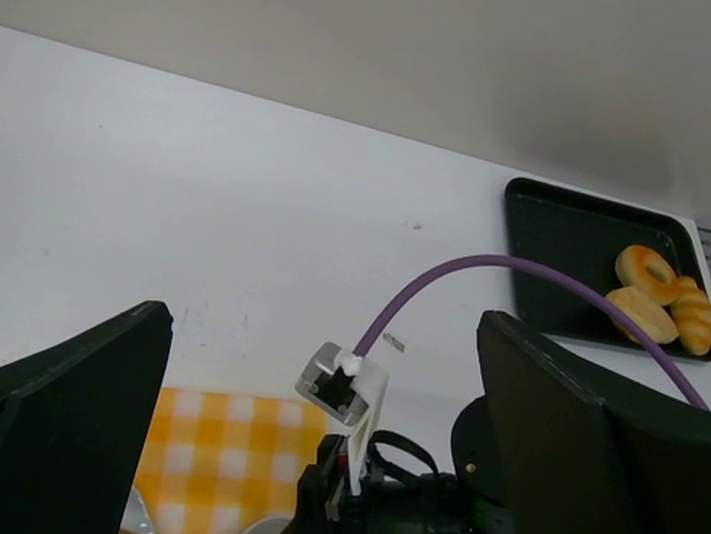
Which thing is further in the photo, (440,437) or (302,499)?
(440,437)

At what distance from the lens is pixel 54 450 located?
0.090 m

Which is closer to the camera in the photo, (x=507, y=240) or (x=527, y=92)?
(x=527, y=92)

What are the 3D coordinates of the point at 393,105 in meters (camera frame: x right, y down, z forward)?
(0.051, -0.216, 0.757)

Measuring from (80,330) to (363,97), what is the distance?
0.445 metres

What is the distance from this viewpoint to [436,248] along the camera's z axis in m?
0.752

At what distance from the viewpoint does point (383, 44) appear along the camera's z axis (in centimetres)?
66.2

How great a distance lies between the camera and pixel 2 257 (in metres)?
0.558

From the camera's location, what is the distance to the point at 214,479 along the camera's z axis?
53.2 cm

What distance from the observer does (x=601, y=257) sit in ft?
2.801

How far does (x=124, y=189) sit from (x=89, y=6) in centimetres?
21.4

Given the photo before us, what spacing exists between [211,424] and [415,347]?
10.07 inches

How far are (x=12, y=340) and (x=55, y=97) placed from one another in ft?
0.965

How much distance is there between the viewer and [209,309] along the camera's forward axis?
0.611 metres

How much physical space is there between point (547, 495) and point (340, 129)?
0.718 meters

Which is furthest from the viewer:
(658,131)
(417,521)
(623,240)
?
(623,240)

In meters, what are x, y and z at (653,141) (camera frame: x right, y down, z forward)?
(0.417, -0.176, 0.796)

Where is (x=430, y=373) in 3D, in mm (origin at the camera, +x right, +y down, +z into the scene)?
(87, 125, 673)

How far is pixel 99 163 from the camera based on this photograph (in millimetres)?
637

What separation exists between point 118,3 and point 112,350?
641 millimetres

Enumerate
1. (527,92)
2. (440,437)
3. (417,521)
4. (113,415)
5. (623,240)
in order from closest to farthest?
(113,415) → (417,521) → (440,437) → (527,92) → (623,240)

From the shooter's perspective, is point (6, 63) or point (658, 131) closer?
point (6, 63)

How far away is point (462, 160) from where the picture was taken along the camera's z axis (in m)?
0.838
